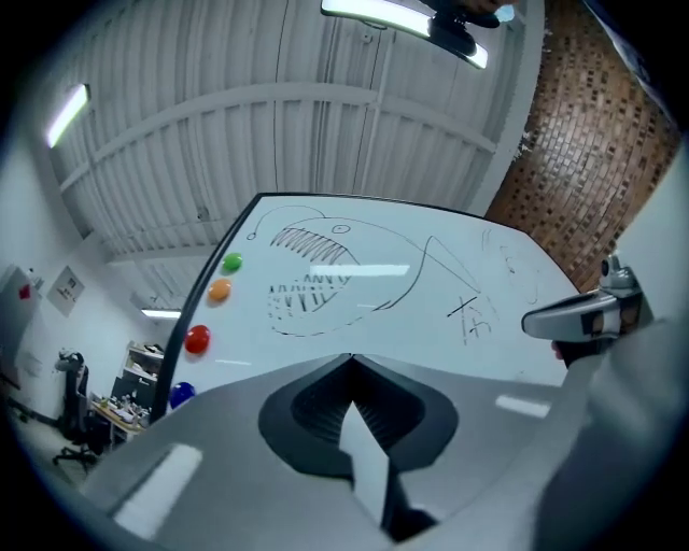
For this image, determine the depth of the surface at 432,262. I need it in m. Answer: 0.254 m
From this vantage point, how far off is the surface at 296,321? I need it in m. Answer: 0.155 m
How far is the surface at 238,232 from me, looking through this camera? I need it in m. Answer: 0.248 m
